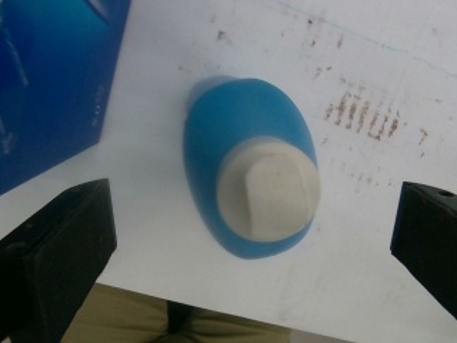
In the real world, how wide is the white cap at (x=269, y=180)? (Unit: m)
0.030 m
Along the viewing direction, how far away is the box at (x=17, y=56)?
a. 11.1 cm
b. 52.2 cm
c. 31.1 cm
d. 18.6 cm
a
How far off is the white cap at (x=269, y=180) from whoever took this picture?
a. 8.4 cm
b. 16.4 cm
a
